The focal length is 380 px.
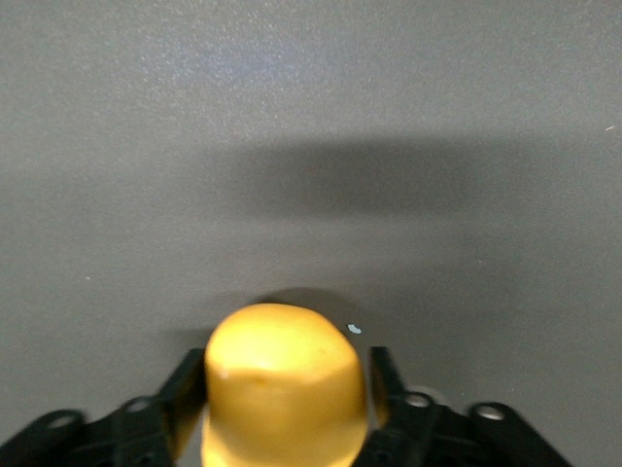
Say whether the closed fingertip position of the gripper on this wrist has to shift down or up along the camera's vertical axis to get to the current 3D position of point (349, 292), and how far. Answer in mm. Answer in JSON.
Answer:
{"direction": "up", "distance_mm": 39}

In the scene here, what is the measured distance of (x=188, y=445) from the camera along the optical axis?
0.19m

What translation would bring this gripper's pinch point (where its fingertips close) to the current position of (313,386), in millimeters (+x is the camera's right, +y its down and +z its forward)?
(10, -13, -39)

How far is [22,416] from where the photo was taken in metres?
0.18

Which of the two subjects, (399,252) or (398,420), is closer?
(398,420)

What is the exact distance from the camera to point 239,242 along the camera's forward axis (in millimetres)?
154

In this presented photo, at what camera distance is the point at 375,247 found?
0.505 ft

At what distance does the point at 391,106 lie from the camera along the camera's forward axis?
0.14 meters

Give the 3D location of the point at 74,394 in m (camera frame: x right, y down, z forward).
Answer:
(-0.114, 0.074, 0.177)

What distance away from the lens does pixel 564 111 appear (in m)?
0.14

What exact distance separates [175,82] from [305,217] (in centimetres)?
6.9

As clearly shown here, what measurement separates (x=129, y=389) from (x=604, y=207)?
220 mm

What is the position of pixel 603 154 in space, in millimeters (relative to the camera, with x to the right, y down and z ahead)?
(110, -32, 142)

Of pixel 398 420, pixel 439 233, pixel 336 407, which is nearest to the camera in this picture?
pixel 398 420

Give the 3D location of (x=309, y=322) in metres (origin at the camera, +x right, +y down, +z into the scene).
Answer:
(-0.002, 0.032, 0.141)

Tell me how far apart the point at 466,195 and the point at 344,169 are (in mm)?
49

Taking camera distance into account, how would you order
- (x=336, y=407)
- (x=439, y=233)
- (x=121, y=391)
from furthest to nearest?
(x=121, y=391), (x=439, y=233), (x=336, y=407)

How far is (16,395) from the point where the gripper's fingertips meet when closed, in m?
0.13

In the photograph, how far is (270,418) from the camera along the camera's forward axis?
12.3 cm

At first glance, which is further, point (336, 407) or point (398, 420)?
point (336, 407)

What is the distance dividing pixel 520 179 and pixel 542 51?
0.04m

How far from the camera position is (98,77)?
0.445ft

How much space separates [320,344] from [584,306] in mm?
118

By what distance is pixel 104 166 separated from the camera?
5.71 inches

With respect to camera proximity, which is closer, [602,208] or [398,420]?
[398,420]

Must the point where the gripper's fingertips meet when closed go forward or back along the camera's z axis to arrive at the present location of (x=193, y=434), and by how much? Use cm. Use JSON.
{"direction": "forward", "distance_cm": 2.0}

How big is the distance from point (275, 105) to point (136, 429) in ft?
0.37
